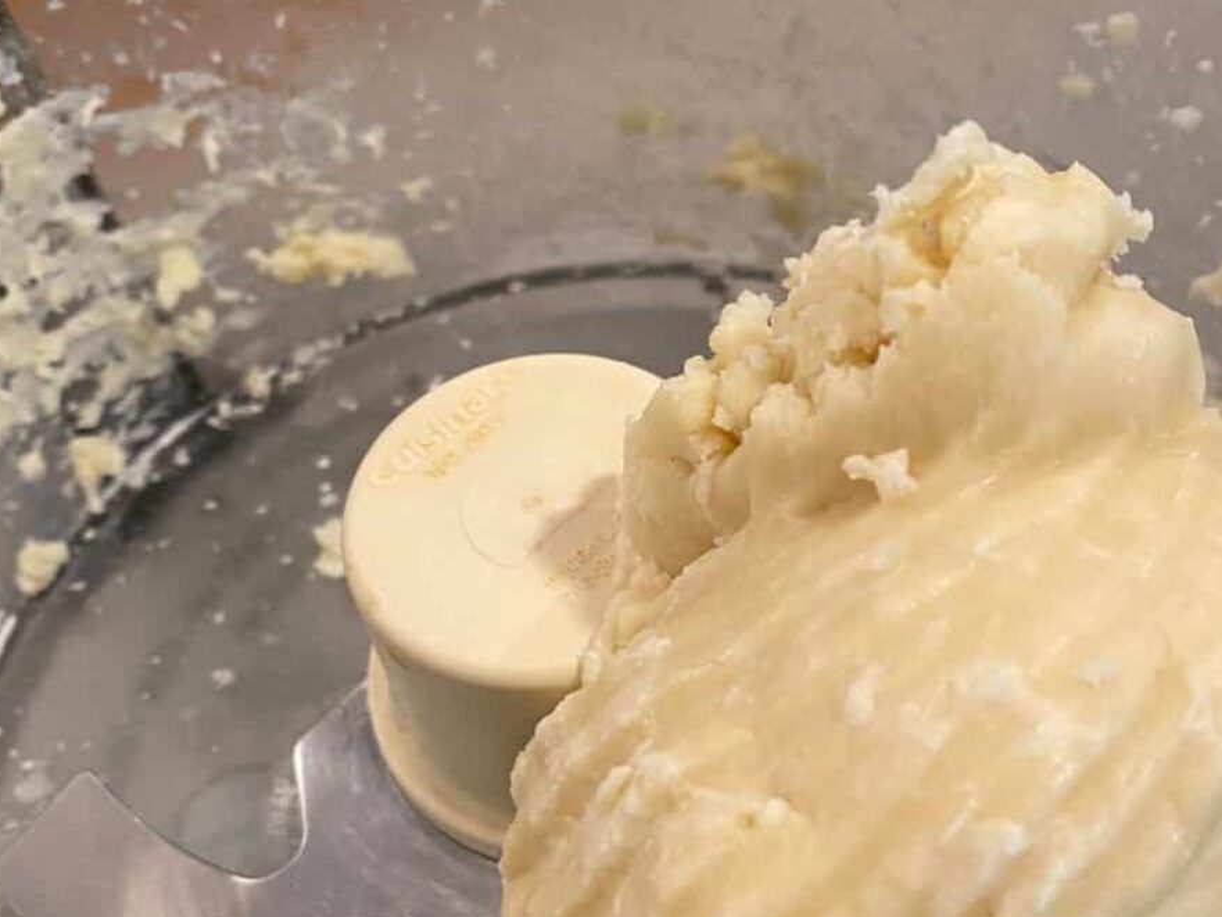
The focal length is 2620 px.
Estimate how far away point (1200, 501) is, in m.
0.288
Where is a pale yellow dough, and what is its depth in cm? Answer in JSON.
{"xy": [968, 758], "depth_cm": 27.6}
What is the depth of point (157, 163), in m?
0.436
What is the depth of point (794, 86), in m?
0.426
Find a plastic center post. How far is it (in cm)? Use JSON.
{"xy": [487, 568], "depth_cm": 36.7}
